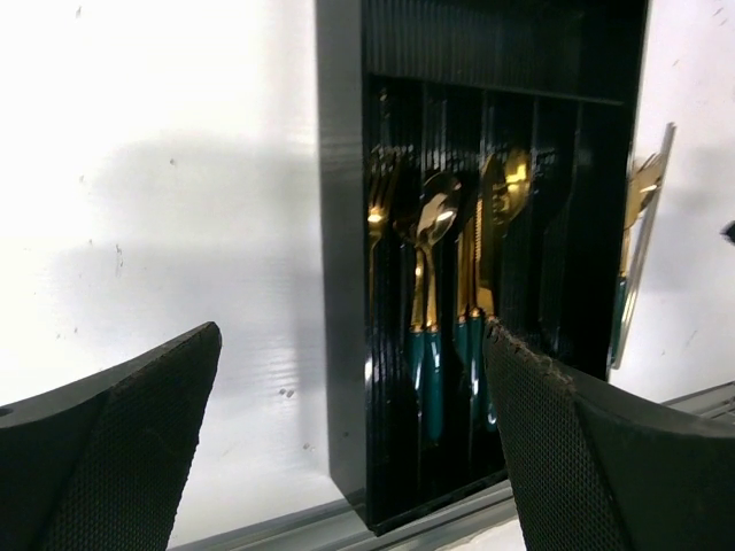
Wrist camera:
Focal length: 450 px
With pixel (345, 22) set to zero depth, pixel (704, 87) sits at 22 cm.
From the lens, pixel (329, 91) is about 23 cm away.
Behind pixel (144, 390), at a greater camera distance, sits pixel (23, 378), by 10 cm.
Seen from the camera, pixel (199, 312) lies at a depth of 23 cm.
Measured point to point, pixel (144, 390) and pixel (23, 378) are 15 cm apart.
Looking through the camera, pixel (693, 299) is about 49 cm away.
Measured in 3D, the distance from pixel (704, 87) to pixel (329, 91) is 41 cm.
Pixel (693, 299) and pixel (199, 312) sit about 52 cm from each other.
